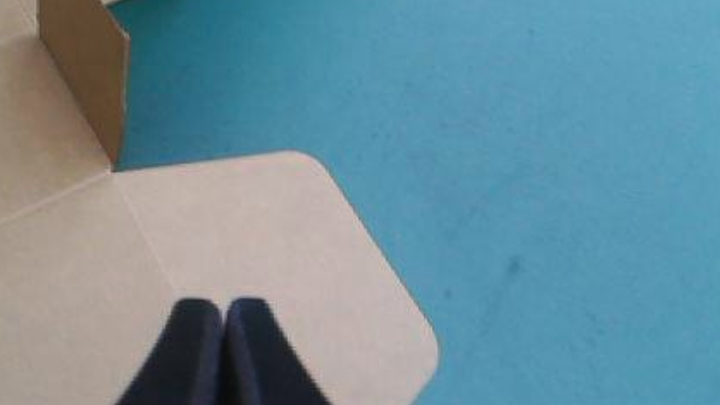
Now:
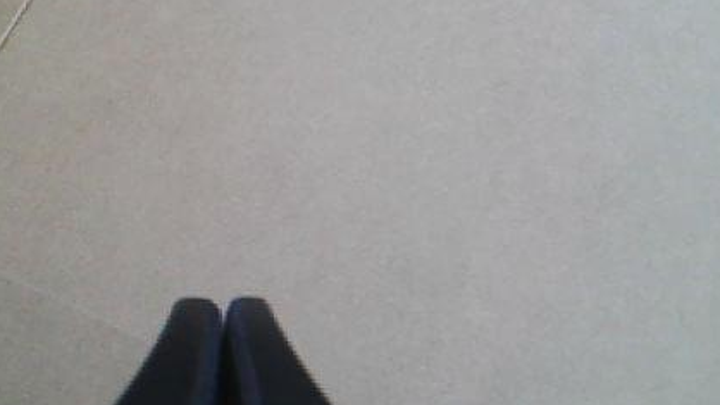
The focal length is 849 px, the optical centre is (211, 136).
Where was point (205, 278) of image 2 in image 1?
out of view
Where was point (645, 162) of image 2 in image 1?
out of view
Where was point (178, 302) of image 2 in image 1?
on the gripper
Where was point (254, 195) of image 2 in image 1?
out of view
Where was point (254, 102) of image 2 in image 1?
out of view
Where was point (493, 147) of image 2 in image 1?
out of view
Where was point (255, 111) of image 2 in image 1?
out of view
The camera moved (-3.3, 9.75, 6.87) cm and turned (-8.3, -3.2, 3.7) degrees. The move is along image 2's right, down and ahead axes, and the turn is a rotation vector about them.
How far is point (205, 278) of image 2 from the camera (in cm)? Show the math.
Match in image 1: out of view, so can't triangulate
Depth: about 28.1 cm
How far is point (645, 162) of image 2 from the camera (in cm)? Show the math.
Match in image 1: out of view, so can't triangulate
Depth: about 29.2 cm
